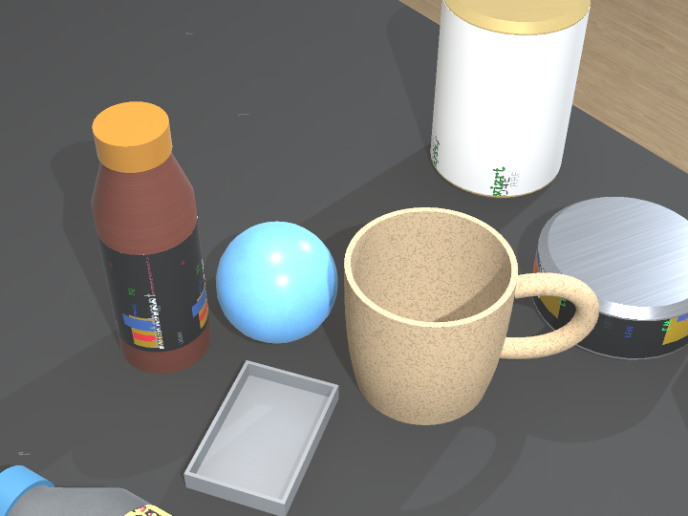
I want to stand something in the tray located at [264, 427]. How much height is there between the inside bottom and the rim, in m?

0.008 m

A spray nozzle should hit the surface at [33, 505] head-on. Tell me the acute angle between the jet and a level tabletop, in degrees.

64 deg

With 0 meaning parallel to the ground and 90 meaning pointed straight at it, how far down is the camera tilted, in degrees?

43 deg

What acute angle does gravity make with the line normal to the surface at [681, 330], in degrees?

90 deg

